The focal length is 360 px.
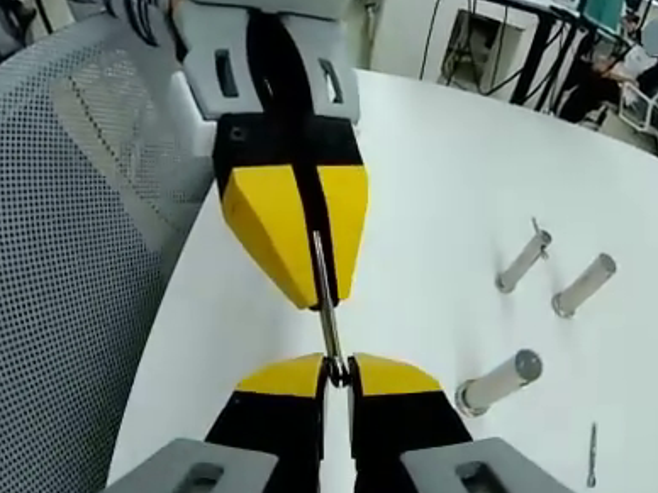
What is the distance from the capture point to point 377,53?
185.9cm

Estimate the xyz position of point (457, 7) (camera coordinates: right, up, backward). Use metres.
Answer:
(0.682, 1.206, -1.471)

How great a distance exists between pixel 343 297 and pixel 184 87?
91 mm

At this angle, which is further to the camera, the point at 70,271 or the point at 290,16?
the point at 70,271

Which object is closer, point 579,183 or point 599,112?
point 579,183

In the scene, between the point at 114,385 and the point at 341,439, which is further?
the point at 114,385

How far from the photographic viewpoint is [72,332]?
185mm

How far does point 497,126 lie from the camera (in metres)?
0.433

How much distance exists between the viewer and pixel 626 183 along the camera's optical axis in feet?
1.337

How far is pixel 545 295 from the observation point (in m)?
0.267

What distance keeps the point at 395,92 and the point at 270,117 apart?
1.256 feet

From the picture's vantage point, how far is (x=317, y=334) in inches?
8.98

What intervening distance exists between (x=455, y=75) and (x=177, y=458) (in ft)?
8.608

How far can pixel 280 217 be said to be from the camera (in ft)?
0.349

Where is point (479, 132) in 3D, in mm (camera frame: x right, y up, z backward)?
(192, 139, -412)

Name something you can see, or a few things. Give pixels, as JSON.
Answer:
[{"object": "thin bare-metal cotter pin", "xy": [326, 317]}]

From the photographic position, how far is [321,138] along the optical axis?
0.416 ft

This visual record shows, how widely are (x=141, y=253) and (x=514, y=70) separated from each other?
6.927ft
